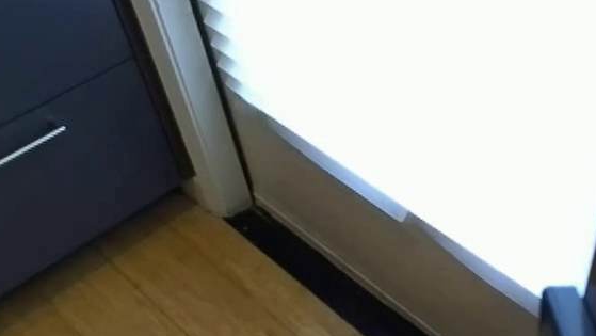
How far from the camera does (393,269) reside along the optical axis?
4.336 feet

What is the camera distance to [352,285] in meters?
1.488

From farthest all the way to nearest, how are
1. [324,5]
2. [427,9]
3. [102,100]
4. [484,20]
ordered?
1. [102,100]
2. [324,5]
3. [427,9]
4. [484,20]

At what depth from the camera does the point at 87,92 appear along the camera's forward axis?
1.465 metres

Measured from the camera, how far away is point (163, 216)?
5.681 feet

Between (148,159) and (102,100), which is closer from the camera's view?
(102,100)

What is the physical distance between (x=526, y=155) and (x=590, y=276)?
2.422 ft

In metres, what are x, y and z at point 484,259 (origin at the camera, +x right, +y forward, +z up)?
(0.252, 1.033, -0.123)

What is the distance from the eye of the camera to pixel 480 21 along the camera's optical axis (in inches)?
31.85

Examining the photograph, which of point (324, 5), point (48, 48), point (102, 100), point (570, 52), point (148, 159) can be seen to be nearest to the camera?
point (570, 52)

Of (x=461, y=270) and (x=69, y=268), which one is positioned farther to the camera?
(x=69, y=268)

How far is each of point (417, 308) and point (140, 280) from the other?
586mm

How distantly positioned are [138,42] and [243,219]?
41.9cm

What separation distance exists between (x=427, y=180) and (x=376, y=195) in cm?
14.4

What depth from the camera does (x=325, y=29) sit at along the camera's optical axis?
3.532ft

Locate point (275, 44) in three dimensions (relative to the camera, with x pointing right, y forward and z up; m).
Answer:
(-0.029, 1.225, 0.184)

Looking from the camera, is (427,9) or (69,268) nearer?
(427,9)

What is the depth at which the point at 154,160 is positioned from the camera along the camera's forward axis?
163.3 centimetres

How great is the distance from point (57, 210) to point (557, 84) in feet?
3.460

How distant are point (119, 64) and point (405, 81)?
2.215 ft

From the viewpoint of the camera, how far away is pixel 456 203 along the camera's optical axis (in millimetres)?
1035

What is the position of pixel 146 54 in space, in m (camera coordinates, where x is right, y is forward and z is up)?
(-0.264, 1.505, 0.199)

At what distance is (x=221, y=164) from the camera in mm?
1641
